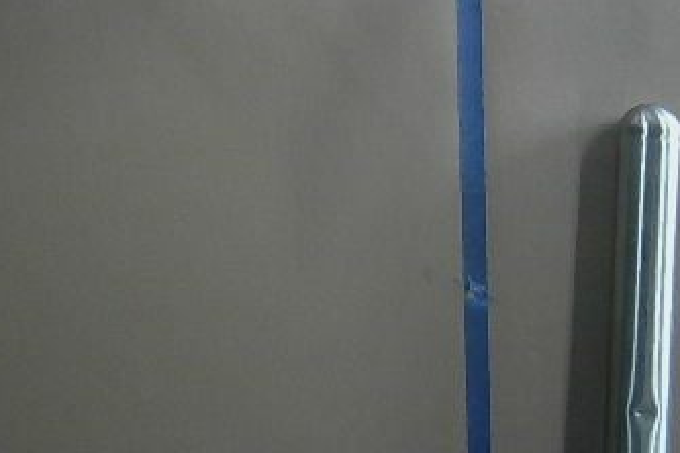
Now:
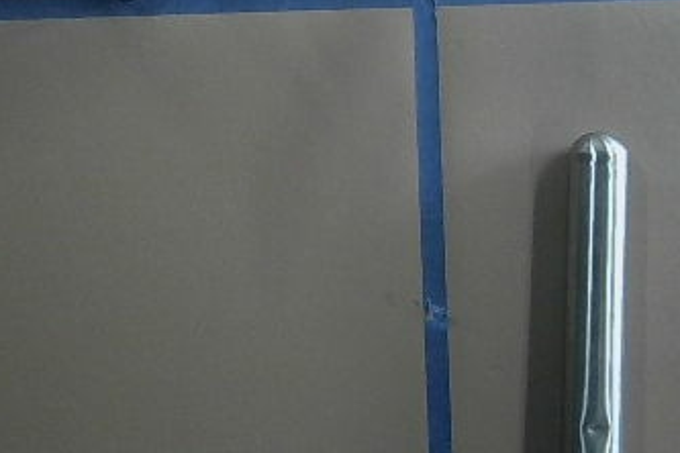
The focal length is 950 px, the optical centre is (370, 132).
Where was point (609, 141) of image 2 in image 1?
[662, 113]
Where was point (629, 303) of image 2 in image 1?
[678, 282]
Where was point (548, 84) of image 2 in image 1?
[596, 53]
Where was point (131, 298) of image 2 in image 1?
[159, 273]
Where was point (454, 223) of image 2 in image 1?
[496, 198]
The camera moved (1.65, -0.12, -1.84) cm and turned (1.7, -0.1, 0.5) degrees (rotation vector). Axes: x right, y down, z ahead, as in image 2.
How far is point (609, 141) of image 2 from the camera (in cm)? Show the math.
Match in image 1: (662, 113)
Lens distortion: small
Without the rotation = (662, 113) rotated by (-1.7, 0.1, -0.5) degrees = (664, 139)
Shift in x = 664 − 609 = 55 px
Pixels from centre = 664 − 370 = 294 px
Depth = (focal length × move right − pixels from centre × move ahead) ÷ shift = (950 × 1.65 − 294 × (-1.84)) ÷ 55 = (1567.5 − (-540.96)) ÷ 55 = 2108.46 ÷ 55 = 38.3 cm
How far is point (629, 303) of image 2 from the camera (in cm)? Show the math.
Match in image 1: (678, 282)
Lens distortion: small
Without the rotation = (678, 282) rotated by (-1.7, 0.1, -0.5) degrees = (683, 308)
Shift in x = 683 − 629 = 54 px
Pixels from centre = 683 − 370 = 313 px
Depth = (focal length × move right − pixels from centre × move ahead) ÷ shift = (950 × 1.65 − 313 × (-1.84)) ÷ 54 = (1567.5 − (-575.92)) ÷ 54 = 2143.42 ÷ 54 = 39.7 cm
